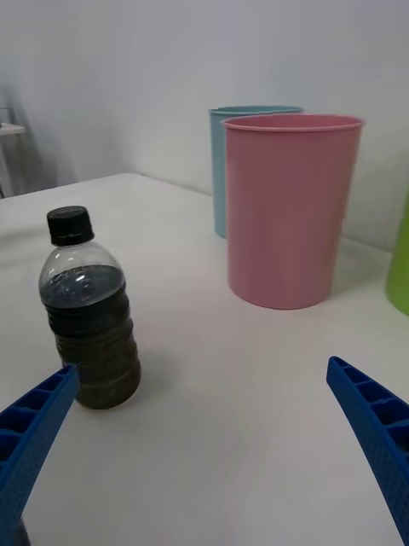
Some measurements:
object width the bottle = 64 millimeters
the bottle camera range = 259 millimeters
